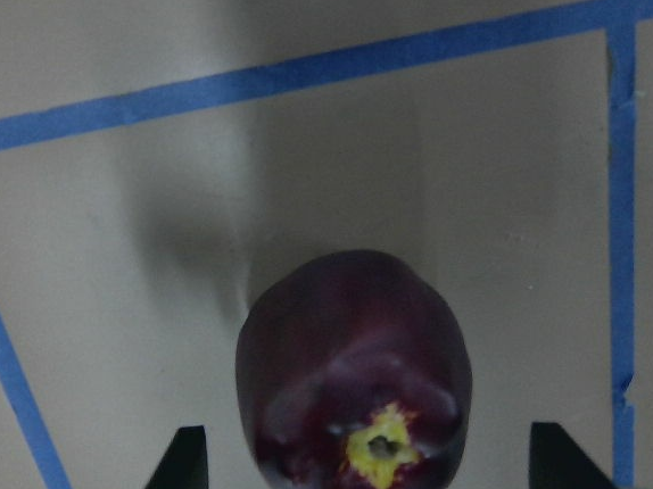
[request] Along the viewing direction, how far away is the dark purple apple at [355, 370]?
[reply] 130 millimetres
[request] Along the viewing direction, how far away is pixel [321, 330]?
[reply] 139 millimetres
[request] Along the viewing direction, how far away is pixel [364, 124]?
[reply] 182 millimetres
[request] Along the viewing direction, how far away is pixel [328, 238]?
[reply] 194 millimetres
